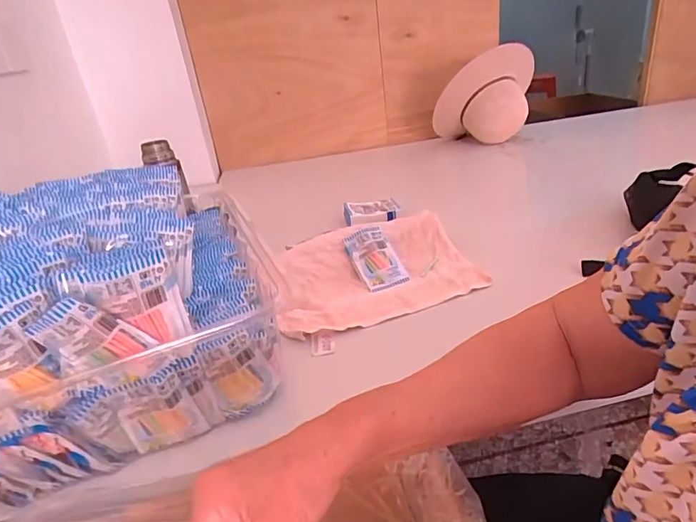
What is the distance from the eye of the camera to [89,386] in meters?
0.41

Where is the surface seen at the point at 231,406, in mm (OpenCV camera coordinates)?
(-117, 147, 484)

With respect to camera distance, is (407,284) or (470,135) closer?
(407,284)

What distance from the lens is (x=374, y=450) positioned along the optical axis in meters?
0.31

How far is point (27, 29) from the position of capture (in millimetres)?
1071

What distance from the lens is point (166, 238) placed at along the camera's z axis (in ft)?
1.74

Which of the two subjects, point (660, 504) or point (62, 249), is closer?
point (660, 504)

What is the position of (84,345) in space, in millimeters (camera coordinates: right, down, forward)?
(-208, 67, 386)

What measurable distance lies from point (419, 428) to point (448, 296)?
1.133ft

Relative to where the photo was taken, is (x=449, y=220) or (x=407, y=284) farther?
(x=449, y=220)

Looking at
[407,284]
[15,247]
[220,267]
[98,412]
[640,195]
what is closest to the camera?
[98,412]

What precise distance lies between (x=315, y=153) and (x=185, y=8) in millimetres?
594

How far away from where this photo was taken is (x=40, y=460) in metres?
0.43

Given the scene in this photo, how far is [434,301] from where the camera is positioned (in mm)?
643

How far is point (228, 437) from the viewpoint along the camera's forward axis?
489 mm

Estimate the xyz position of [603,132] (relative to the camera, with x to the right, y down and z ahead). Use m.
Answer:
(0.849, -0.426, 1.519)

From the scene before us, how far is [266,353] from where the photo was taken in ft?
1.55

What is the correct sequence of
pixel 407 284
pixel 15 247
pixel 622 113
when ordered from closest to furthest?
pixel 15 247, pixel 407 284, pixel 622 113

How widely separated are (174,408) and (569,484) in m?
0.40

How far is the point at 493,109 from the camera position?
51.33 inches

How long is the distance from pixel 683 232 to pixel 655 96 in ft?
5.42

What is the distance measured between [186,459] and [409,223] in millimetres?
476

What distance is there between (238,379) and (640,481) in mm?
344
